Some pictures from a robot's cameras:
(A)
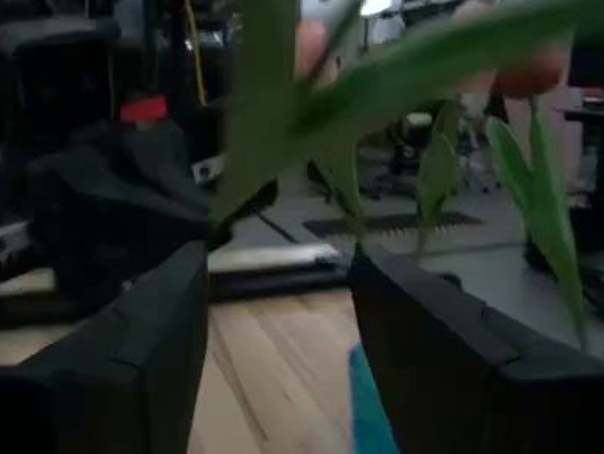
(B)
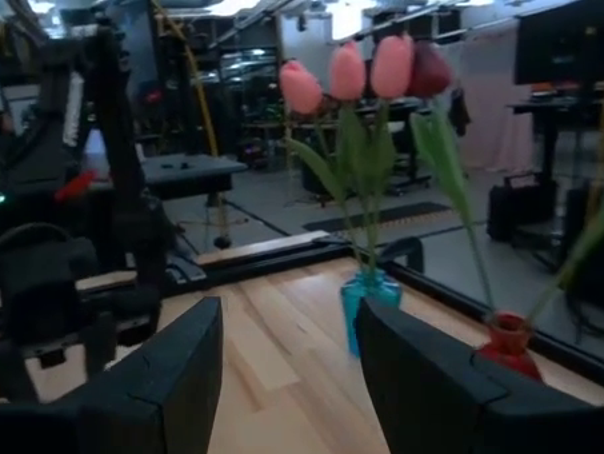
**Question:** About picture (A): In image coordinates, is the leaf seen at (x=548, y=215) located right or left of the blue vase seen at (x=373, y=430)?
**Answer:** Right.

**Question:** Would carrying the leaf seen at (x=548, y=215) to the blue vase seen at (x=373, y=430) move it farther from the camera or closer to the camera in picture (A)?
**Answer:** Farther.

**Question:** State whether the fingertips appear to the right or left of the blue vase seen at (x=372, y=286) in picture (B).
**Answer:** Left.

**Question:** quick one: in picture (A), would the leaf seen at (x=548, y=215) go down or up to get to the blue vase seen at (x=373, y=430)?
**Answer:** Down.

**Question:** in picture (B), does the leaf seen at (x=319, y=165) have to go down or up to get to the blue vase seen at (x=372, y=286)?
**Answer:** Down.

